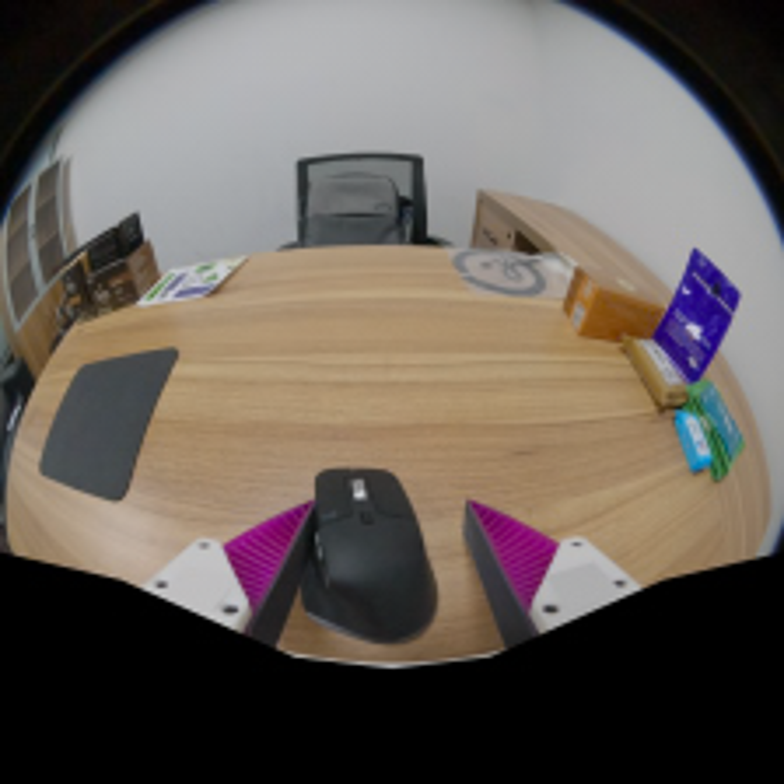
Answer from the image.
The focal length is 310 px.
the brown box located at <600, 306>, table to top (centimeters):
8
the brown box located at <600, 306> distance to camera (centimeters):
31
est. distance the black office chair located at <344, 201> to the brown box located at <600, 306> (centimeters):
74
